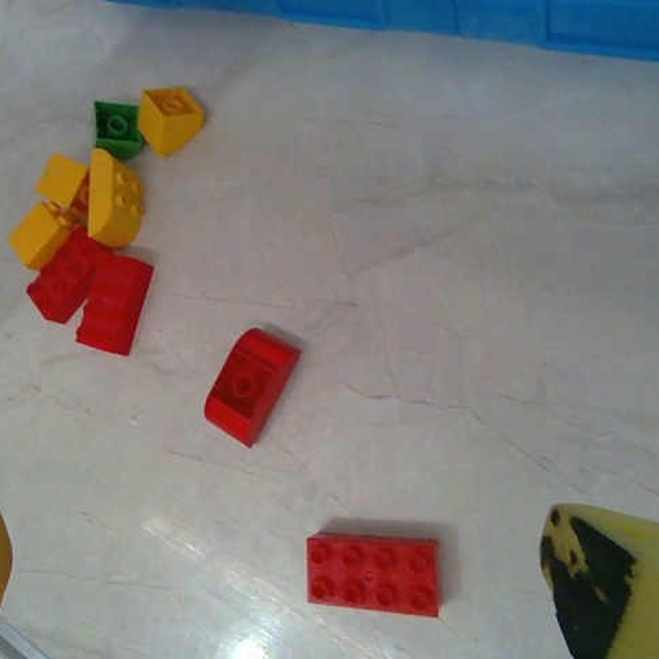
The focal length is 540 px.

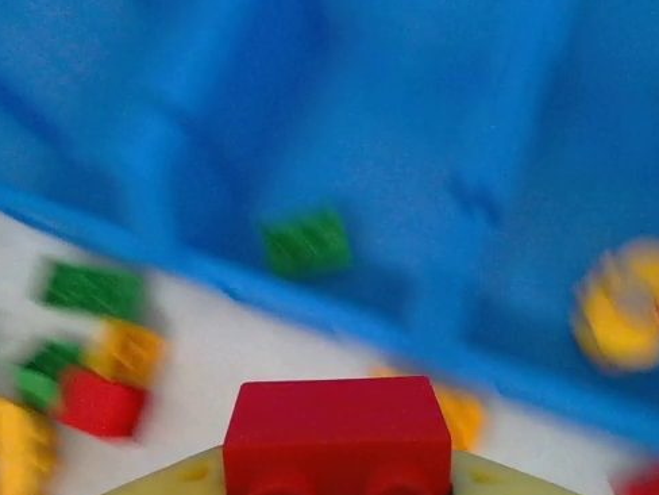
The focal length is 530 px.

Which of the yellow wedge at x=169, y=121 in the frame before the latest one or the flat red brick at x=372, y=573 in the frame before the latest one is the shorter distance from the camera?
flat red brick
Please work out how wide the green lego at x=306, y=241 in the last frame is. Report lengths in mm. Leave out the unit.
52
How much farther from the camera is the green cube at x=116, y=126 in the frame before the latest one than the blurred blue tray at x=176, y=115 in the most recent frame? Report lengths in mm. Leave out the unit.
125
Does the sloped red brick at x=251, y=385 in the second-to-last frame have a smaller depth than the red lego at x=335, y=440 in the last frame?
no
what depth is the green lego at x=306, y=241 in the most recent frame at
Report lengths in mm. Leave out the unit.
321
